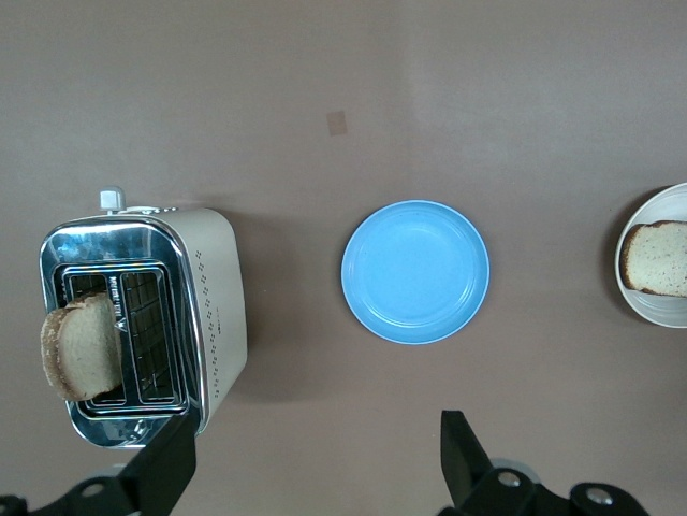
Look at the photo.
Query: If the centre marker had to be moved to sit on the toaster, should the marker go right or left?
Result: left
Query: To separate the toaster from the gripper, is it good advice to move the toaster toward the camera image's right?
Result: no
